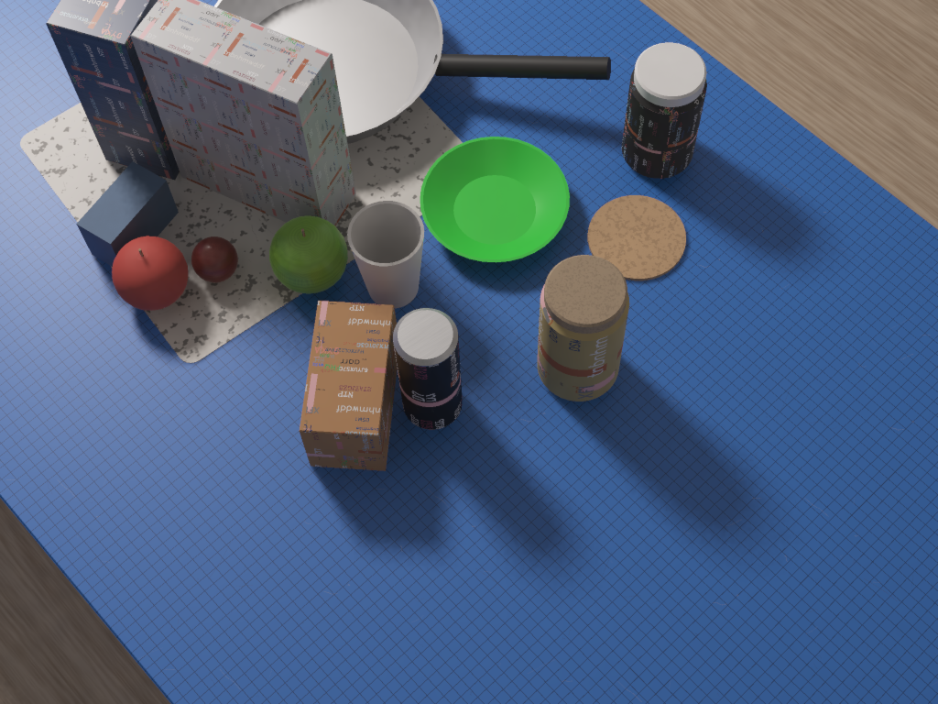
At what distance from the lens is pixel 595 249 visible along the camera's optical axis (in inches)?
51.27

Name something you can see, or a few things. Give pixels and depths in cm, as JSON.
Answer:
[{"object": "plate", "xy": [495, 199], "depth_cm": 132.9}, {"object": "box", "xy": [113, 80], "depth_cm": 122.8}]

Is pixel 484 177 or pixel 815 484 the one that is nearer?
pixel 815 484

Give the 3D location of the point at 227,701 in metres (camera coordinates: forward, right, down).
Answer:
(1.121, -0.195, 0.283)

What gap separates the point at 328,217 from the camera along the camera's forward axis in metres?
1.297

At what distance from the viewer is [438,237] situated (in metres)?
1.287

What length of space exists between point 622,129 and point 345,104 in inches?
10.89

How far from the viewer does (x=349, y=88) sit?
4.572 feet

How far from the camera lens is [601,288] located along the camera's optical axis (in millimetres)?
1125

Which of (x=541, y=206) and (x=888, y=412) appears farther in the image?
(x=541, y=206)

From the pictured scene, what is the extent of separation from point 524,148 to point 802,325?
1.026 ft

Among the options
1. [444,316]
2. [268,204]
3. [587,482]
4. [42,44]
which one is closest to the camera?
[444,316]

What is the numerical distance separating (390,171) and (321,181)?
0.406 ft

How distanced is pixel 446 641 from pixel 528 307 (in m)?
0.321

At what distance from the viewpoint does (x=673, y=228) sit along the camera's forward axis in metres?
1.311

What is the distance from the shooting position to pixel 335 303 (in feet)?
3.930

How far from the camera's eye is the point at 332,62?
1.160 m

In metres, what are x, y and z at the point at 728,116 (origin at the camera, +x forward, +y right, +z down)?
(1.374, 0.258, -0.233)
